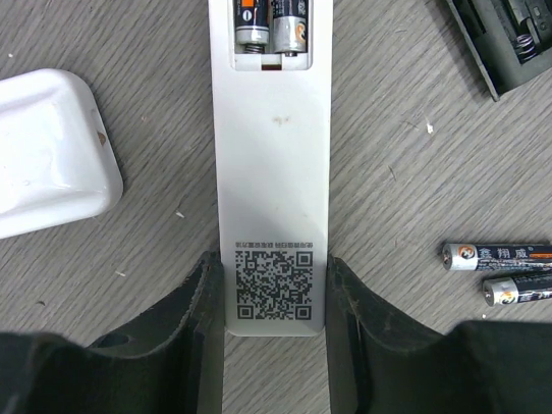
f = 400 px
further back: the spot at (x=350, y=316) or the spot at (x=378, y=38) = spot at (x=378, y=38)
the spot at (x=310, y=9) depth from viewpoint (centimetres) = 11.2
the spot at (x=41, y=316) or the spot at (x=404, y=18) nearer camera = spot at (x=404, y=18)
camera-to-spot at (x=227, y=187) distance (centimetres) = 12.3
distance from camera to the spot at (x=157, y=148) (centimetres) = 14.4
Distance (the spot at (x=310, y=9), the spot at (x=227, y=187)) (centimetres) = 5.6
